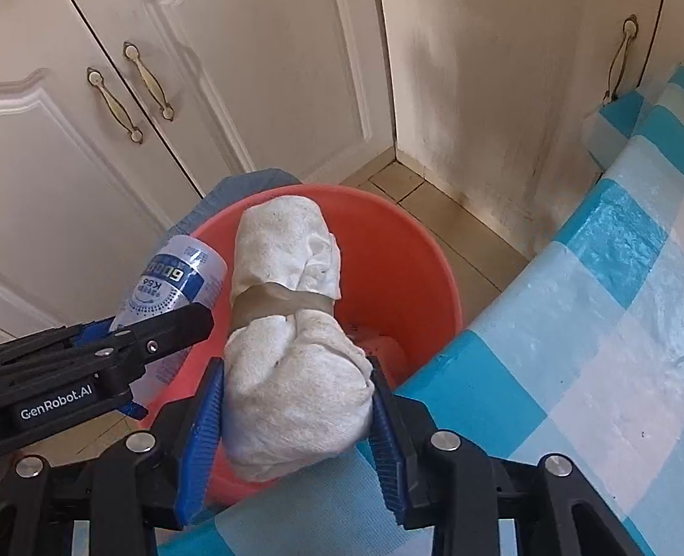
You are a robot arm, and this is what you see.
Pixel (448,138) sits 26 inches from the camera.
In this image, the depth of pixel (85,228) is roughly 18 inches.
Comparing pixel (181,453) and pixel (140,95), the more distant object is pixel (140,95).
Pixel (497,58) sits 17 inches from the camera.
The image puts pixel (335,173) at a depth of 31 inches.
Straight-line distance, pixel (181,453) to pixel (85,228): 21 inches.
